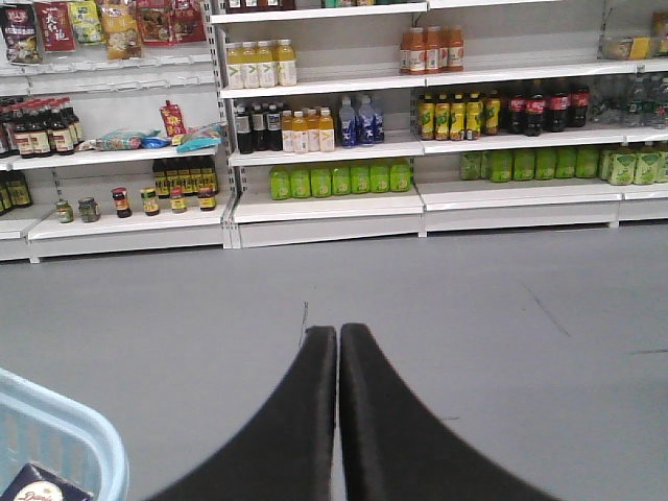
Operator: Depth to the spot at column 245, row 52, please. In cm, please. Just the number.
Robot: 218
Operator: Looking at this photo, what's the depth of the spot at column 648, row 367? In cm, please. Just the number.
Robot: 152
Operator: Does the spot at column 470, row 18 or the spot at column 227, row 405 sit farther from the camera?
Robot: spot at column 470, row 18
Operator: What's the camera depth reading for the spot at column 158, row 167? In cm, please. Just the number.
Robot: 257
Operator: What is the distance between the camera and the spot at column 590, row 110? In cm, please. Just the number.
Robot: 253
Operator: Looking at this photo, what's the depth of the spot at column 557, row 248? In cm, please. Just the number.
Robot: 225
